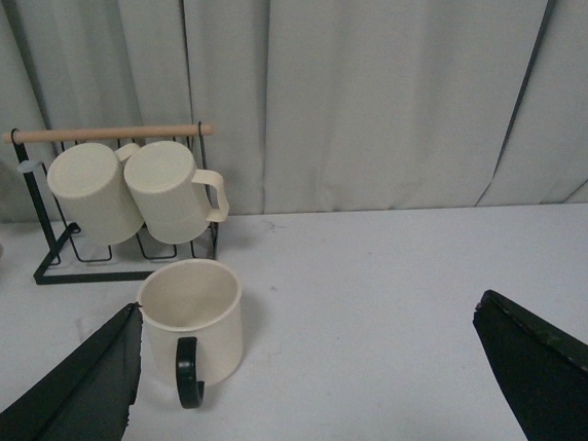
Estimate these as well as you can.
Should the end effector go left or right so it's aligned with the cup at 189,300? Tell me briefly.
Left, judging by the image.
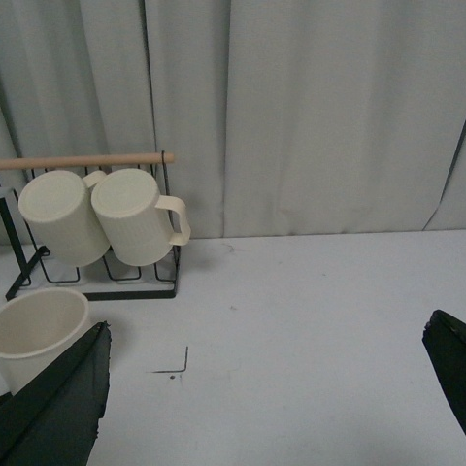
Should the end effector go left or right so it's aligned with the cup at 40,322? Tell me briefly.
Left, judging by the image.
